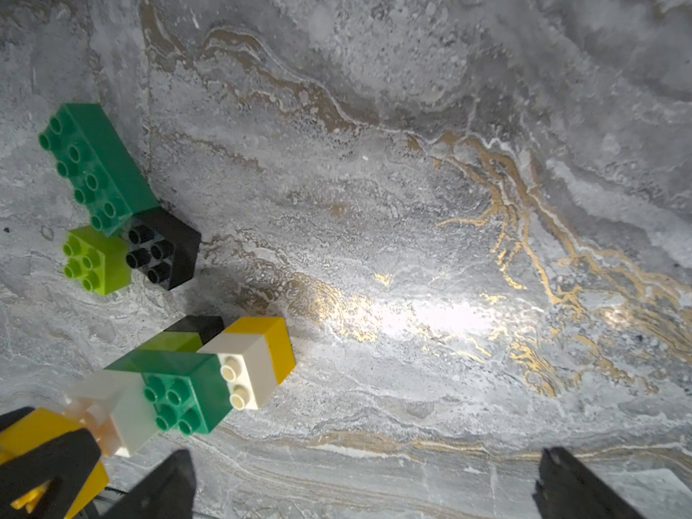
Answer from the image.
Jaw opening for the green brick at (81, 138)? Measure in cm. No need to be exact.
around 4cm
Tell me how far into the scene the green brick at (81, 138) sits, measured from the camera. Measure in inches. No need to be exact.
around 8in
